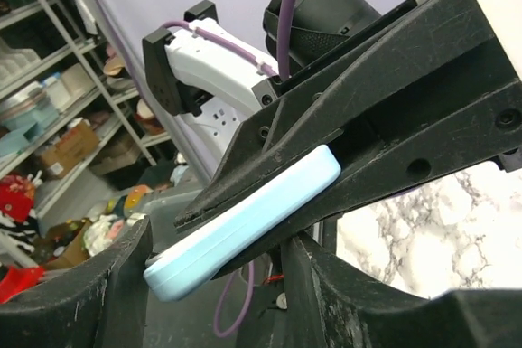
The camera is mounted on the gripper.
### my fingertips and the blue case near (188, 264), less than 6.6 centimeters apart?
Yes.

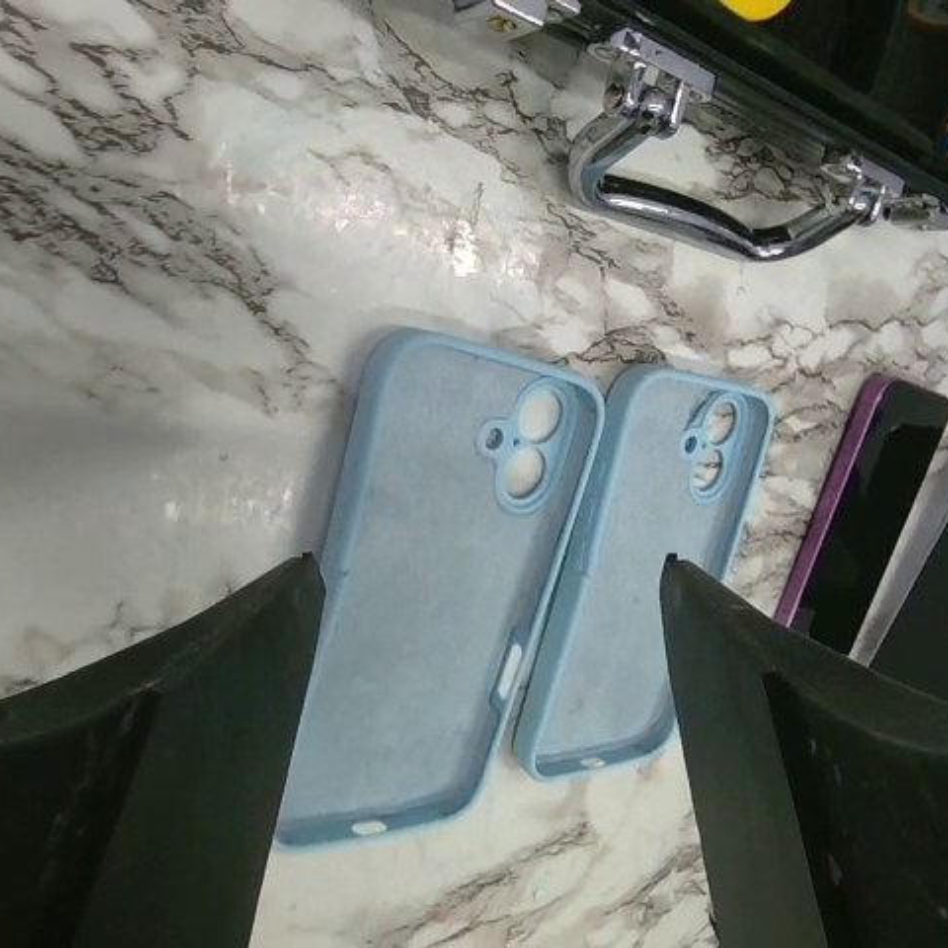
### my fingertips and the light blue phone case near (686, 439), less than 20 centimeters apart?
Yes.

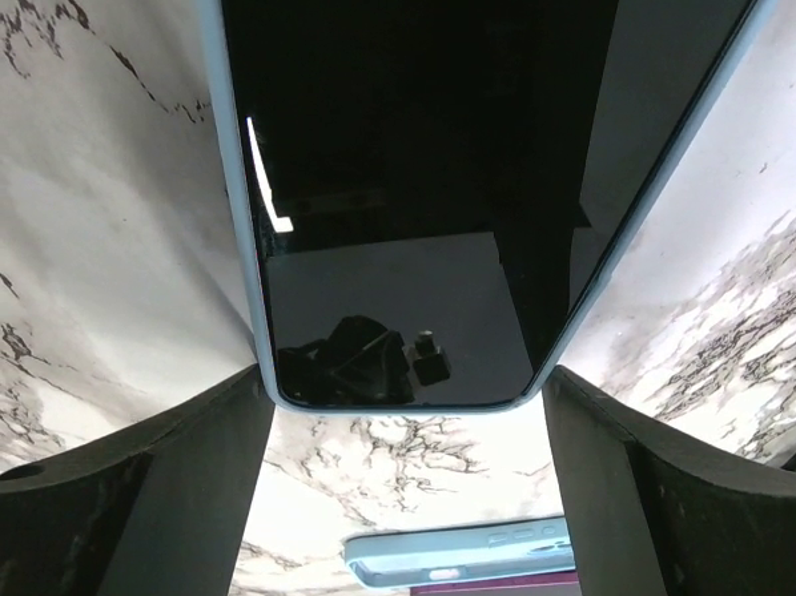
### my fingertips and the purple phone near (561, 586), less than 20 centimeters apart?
No.

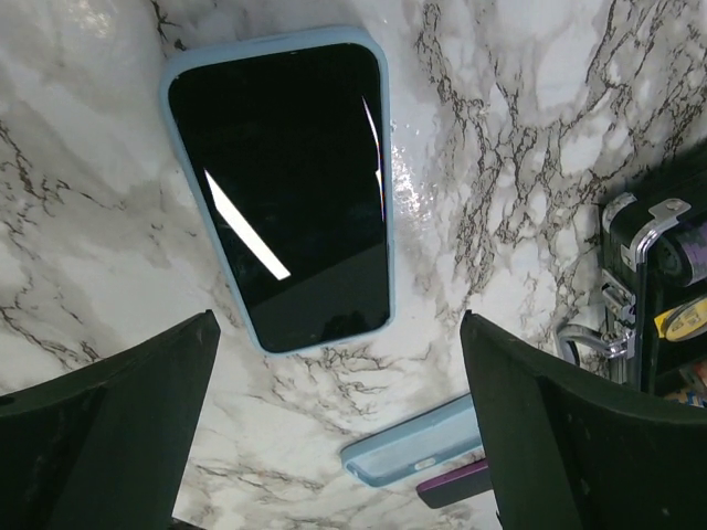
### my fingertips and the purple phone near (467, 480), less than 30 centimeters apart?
No.

